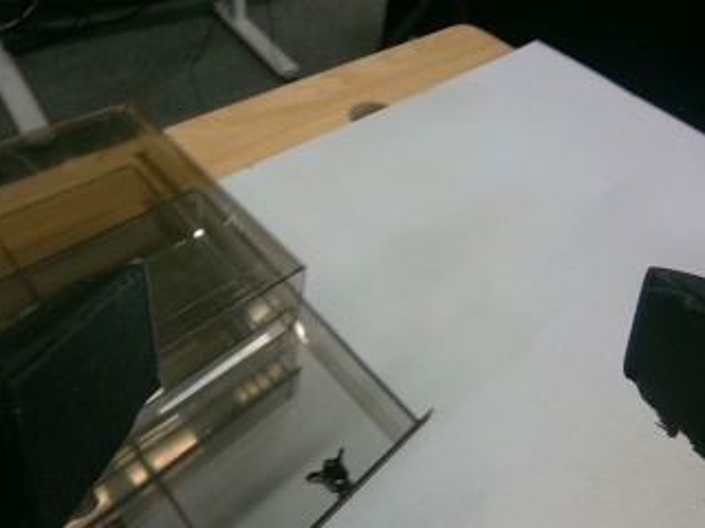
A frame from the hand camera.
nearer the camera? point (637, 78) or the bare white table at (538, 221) bare white table at (538, 221)
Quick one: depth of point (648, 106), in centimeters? 50.3
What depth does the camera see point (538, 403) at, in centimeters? 27.7
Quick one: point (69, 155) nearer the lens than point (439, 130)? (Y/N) Y.
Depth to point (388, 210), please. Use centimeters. 35.6
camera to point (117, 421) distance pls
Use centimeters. 7.5
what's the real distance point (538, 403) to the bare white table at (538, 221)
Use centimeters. 15.2
